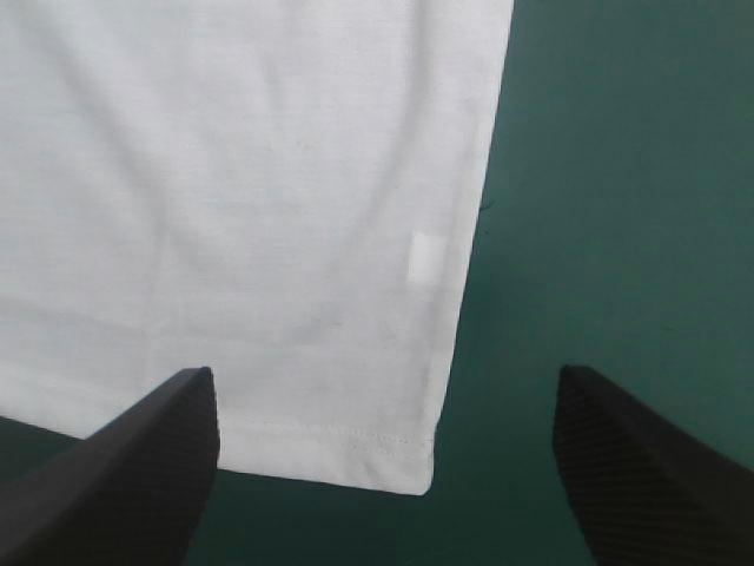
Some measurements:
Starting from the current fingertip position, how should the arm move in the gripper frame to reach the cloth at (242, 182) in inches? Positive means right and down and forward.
[-2.2, -0.7, 5.0]

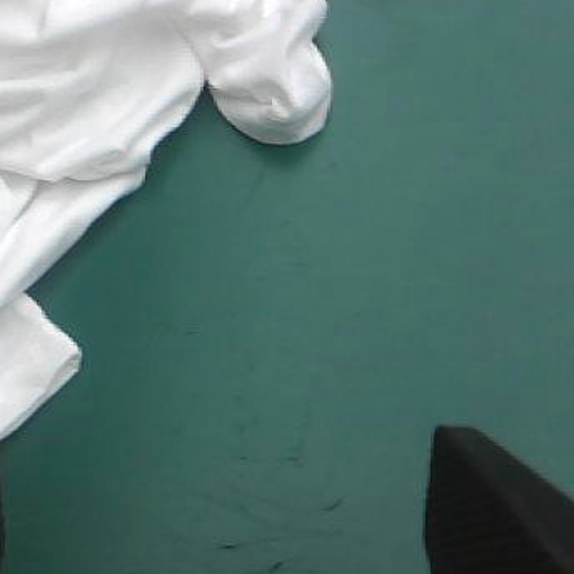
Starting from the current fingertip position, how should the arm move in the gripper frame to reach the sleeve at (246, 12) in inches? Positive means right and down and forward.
[0.8, -1.9, 12.0]

